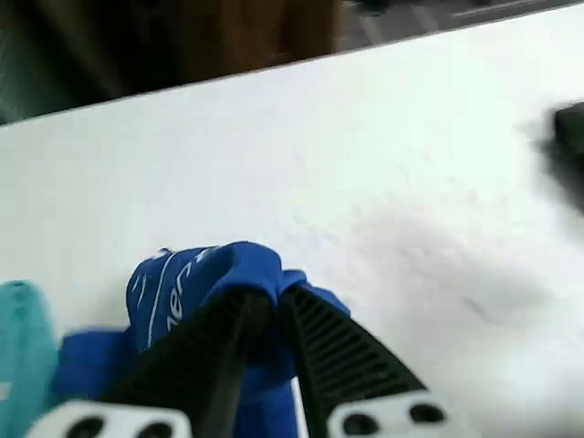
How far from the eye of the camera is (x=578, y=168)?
39.3 centimetres

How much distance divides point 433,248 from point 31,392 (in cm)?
34.6

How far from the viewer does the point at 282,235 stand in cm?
38.0

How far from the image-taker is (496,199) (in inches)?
15.06

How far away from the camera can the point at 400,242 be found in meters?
0.37

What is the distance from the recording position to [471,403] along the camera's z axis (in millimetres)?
304

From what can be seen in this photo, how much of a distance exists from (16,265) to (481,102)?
0.49 meters

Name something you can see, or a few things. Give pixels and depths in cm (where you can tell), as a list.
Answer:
- blue shirt (196, 279)
- teal cloth (18, 352): 32.5 cm

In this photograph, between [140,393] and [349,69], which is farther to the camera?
[349,69]

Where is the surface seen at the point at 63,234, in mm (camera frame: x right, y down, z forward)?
(-218, 15, 395)

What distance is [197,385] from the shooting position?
0.09m

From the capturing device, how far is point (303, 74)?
48.1 cm

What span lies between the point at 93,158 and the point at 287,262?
0.24m

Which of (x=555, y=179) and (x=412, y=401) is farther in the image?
(x=555, y=179)

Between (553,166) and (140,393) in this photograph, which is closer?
(140,393)

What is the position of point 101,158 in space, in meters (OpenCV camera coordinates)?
(-0.202, -0.064, 0.438)

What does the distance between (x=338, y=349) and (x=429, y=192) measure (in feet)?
1.06

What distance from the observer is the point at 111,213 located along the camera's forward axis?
15.88 inches
